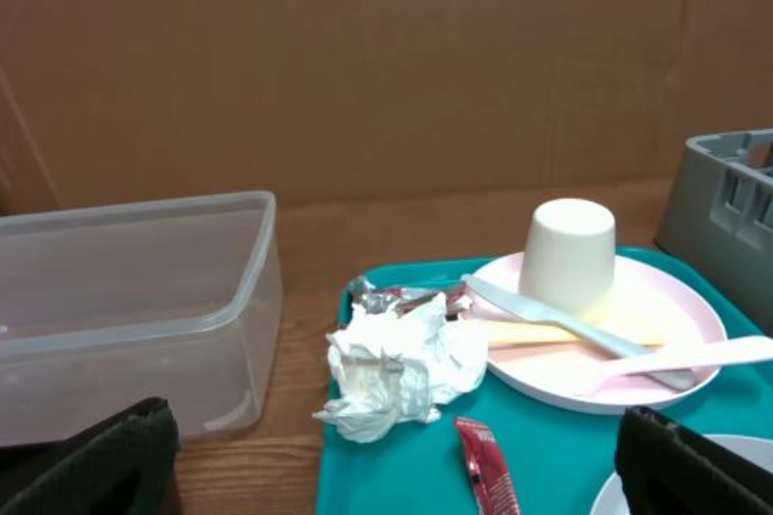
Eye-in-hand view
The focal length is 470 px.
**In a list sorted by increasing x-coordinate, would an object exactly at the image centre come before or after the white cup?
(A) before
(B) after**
(A)

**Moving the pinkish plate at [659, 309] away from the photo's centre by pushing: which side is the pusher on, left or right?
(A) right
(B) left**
(B)

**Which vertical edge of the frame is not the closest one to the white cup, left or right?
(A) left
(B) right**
(A)

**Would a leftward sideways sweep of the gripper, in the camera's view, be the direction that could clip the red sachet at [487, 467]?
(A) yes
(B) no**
(B)

